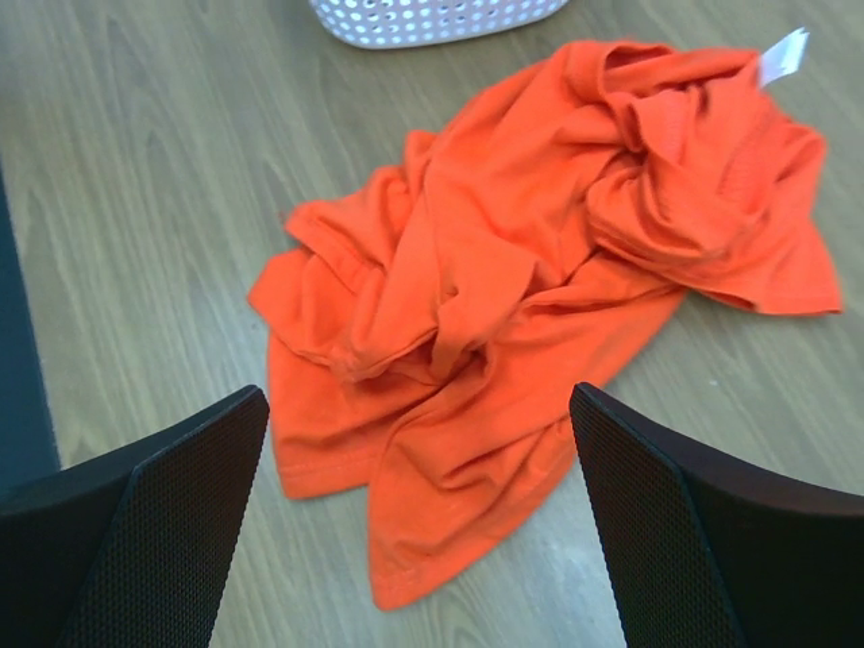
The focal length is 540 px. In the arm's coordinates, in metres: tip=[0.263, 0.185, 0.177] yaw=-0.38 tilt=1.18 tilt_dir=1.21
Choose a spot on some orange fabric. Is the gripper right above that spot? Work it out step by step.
Orange fabric: pixel (500, 269)
Where the gripper would land: (436, 442)
Error right in the picture ≈ 0.035 m
Error up in the picture ≈ 0.084 m
Picture right, in the arm's axes = (cos(yaw), sin(yaw)) = (cos(-0.38), sin(-0.38)) = (0.929, -0.371)
Picture up, in the arm's axes = (-sin(yaw), cos(yaw)) = (0.371, 0.929)
Move = error right × picture right + error up × picture up = 0.035 × (0.929, -0.371) + 0.084 × (0.371, 0.929) = (0.064, 0.065) m
Goal = tip + move = (0.263, 0.185) + (0.064, 0.065) = (0.327, 0.250) m
Distance to move = √(0.064² + 0.065²) = 0.091 m
Lined up (within 0.02 m)? 0.091 ≥ 0.02, so no
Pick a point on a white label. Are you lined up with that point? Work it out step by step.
White label: pixel (780, 61)
Where the gripper would land: (436, 442)
Error right in the picture ≈ 0.186 m
Error up in the picture ≈ 0.190 m
Picture right, in the arm's axes = (cos(yaw), sin(yaw)) = (cos(-0.38), sin(-0.38)) = (0.929, -0.371)
Picture up, in the arm's axes = (-sin(yaw), cos(yaw)) = (0.371, 0.929)
Move = error right × picture right + error up × picture up = 0.186 × (0.929, -0.371) + 0.190 × (0.371, 0.929) = (0.243, 0.108) m
Goal = tip + move = (0.263, 0.185) + (0.243, 0.108) = (0.506, 0.293) m
Distance to move = √(0.243² + 0.108²) = 0.266 m
Lined up (within 0.02 m)? 0.266 ≥ 0.02, so no
